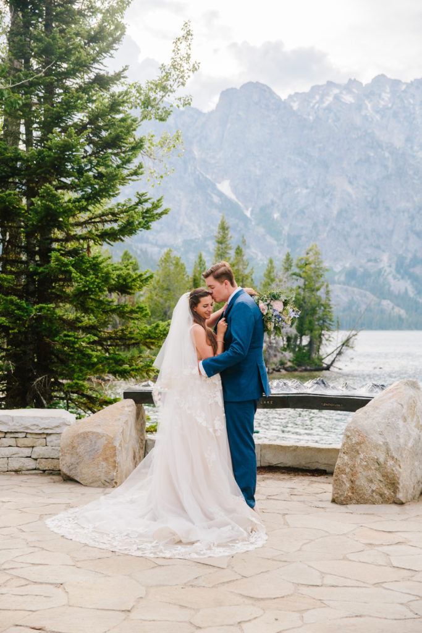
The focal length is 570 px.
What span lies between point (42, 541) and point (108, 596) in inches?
48.0

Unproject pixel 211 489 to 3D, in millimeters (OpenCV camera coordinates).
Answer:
(5, 1397, 4586)

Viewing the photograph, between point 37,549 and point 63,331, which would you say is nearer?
point 37,549

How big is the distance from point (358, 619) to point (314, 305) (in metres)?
60.6

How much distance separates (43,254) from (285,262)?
56.2 metres

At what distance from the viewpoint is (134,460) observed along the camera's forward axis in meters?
6.55

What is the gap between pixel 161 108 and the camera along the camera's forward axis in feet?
47.1

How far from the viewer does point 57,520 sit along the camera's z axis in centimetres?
467

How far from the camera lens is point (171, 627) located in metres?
2.76

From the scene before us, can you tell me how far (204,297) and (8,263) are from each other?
20.7 feet

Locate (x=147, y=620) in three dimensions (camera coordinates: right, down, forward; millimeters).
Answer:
(-318, 1519, 2830)

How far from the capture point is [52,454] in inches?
259

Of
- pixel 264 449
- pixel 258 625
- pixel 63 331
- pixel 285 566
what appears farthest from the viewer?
pixel 63 331

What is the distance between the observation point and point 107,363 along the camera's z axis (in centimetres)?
953

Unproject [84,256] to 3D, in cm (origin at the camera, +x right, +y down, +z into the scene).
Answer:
(-206, -98, 920)

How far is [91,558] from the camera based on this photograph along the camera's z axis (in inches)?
150

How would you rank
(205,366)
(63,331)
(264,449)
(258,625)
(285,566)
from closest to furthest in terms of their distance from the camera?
(258,625) < (285,566) < (205,366) < (264,449) < (63,331)

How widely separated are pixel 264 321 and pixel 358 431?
138cm

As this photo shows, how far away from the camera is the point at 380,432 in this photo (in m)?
5.30

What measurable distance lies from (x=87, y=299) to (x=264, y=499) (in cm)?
497

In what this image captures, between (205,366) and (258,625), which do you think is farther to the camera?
(205,366)

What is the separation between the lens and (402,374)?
63.5 meters
